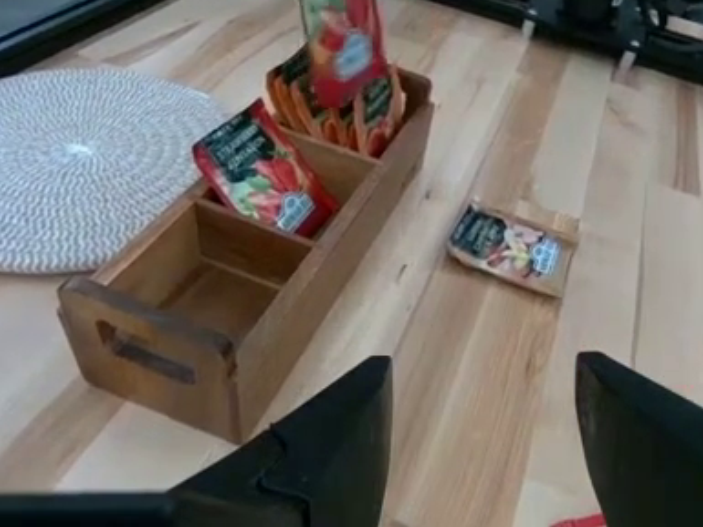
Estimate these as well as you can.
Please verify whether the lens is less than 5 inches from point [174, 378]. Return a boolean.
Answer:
False
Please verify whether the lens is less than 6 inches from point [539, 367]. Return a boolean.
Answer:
False
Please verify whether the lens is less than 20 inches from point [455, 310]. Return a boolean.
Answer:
True
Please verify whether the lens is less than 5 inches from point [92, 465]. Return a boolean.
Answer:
False
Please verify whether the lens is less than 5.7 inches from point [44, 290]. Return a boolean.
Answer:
False
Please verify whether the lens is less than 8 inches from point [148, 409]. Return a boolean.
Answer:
False
